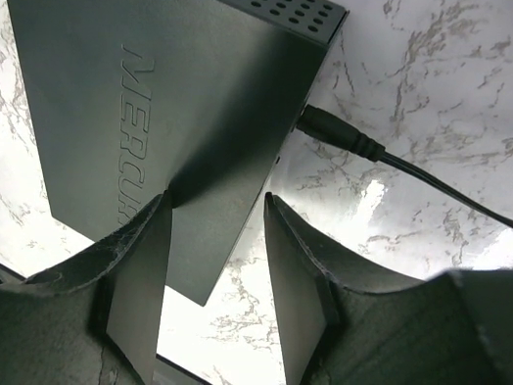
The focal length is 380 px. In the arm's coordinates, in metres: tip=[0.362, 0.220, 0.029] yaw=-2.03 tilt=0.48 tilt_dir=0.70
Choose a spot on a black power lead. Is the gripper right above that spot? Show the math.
Black power lead: at (319, 124)
Spot straight below the gripper: (216, 204)
Gap right in the image ≈ 0.033 m
Gap up in the image ≈ 0.046 m
Image right, in the arm's axes = (cos(yaw), sin(yaw)) = (cos(-2.03), sin(-2.03)) = (-0.443, -0.896)
Image up, in the arm's axes = (-sin(yaw), cos(yaw)) = (0.896, -0.443)
Move = gap right × image right + gap up × image up = 0.033 × (-0.443, -0.896) + 0.046 × (0.896, -0.443) = (0.027, -0.050) m
Target = tip + move = (0.362, 0.220) + (0.027, -0.050) = (0.389, 0.170) m
Distance to move = √(0.027² + (-0.050)²) = 0.057 m
Lined up (within 0.02 m)? 0.057 ≥ 0.02, so no
